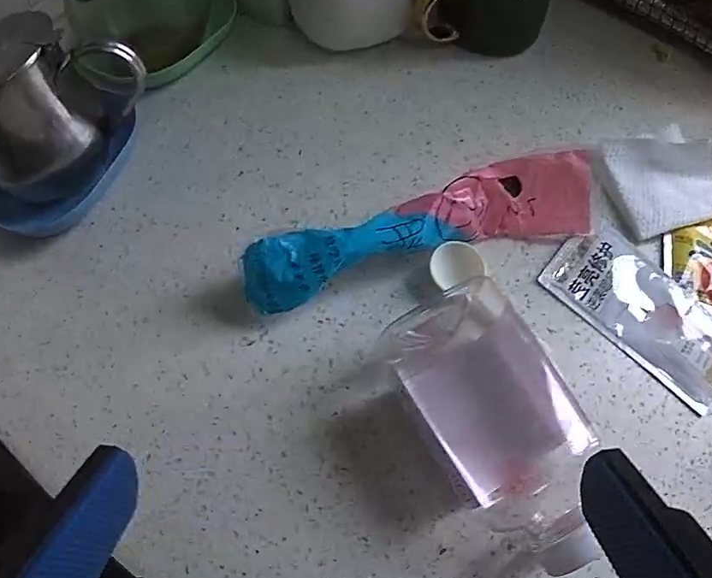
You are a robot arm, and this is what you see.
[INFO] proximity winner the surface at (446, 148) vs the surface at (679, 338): The surface at (679, 338)
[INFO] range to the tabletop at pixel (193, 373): 26.4 centimetres
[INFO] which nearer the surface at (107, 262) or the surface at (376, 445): The surface at (376, 445)
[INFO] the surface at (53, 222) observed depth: 28.3 centimetres
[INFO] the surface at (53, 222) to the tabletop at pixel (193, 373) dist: 13.4 centimetres
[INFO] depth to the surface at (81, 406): 25.5 centimetres
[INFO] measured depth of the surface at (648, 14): 37.5 centimetres
